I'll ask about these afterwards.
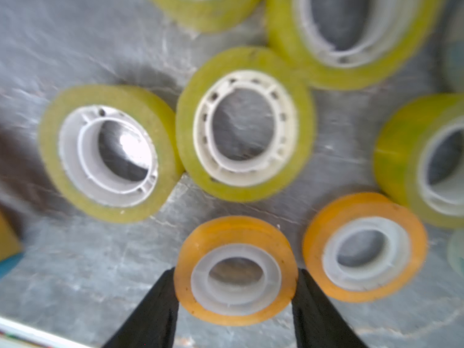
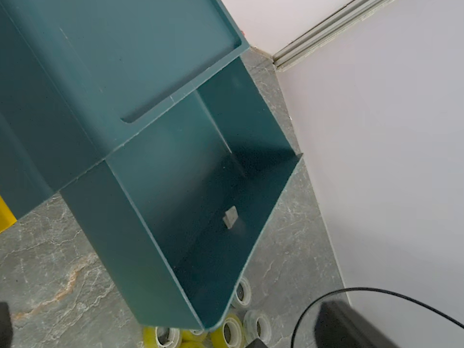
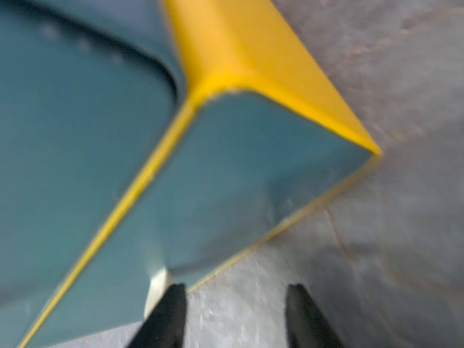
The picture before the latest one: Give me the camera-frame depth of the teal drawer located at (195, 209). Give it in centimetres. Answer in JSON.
{"result_cm": 28.1}

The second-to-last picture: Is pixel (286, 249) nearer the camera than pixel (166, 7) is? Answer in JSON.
{"result": false}

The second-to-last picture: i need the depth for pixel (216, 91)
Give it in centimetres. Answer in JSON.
{"result_cm": 31.1}

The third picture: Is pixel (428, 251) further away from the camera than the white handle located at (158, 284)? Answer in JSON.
{"result": false}

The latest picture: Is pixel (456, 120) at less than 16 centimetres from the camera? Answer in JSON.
{"result": true}

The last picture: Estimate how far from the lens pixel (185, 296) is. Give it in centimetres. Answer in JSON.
{"result_cm": 9.9}

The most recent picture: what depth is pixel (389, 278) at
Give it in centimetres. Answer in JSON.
{"result_cm": 8.4}

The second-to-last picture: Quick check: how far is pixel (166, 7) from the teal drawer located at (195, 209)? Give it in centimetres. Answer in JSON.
{"result_cm": 15.2}

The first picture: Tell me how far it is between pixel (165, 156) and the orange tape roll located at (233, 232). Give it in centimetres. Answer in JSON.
{"result_cm": 4.0}

